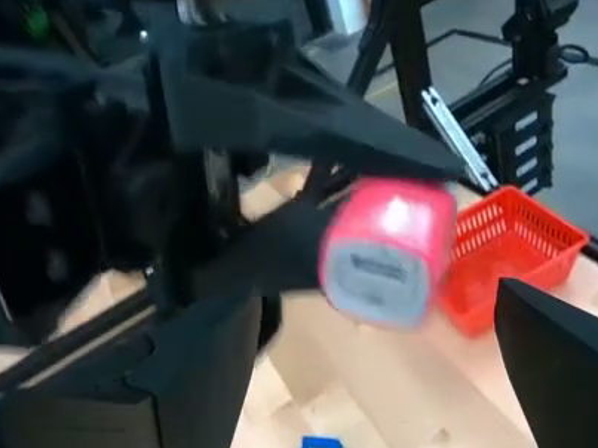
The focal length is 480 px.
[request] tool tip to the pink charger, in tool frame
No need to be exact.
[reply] right 0 centimetres; up 1 centimetre; forward 1 centimetre
